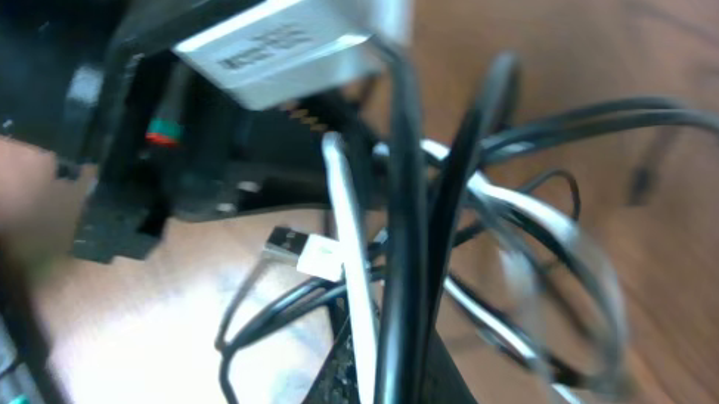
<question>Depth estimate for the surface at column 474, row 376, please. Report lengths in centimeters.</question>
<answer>39</answer>
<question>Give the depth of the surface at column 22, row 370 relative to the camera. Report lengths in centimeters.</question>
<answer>42</answer>
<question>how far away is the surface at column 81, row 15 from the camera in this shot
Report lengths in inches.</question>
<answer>5</answer>
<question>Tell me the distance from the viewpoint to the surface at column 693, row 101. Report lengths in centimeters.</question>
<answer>42</answer>
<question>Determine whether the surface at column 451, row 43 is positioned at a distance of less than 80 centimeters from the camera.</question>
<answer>yep</answer>
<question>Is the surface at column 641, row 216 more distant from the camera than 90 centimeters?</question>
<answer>nope</answer>
